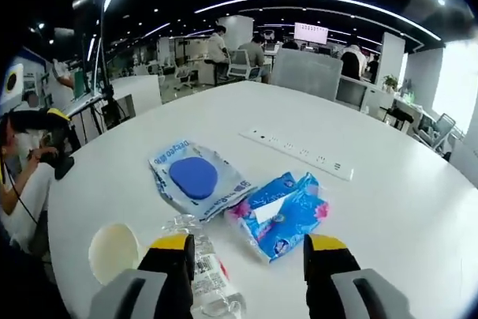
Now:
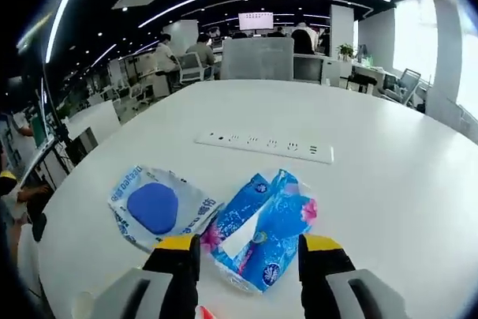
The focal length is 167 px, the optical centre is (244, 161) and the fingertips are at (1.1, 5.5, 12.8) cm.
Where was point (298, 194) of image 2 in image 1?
[316, 196]
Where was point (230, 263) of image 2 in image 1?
[254, 229]
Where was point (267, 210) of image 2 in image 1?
[290, 199]
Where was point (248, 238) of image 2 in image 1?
[271, 215]
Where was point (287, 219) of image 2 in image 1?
[304, 211]
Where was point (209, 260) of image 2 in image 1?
[238, 224]
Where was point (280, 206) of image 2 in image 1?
[300, 200]
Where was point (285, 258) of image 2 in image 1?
[295, 240]
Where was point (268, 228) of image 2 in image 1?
[288, 213]
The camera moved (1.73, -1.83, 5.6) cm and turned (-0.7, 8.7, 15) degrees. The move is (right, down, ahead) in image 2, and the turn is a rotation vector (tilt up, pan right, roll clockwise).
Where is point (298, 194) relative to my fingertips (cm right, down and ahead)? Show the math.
Match in image 1: (316, 196)
Lens distortion: too large to triangulate
Depth by eye ≈ 19.8 cm
Right of the camera ≈ 6.7 cm
Down from the camera ≈ 4.1 cm
Offset = (right, down, depth) − fingertips = (6.7, 4.1, 19.8) − (1.1, 5.5, 12.8) = (5.6, -1.4, 7.0) cm
Between the fingers? no
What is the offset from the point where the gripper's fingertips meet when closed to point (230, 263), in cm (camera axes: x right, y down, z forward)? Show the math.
Match in image 1: (254, 229)
Lens distortion: too large to triangulate
Depth by eye ≈ 13.3 cm
Right of the camera ≈ -1.3 cm
Down from the camera ≈ 9.4 cm
Offset = (right, down, depth) − fingertips = (-1.3, 9.4, 13.3) − (1.1, 5.5, 12.8) = (-2.4, 3.9, 0.5) cm
Between the fingers? no
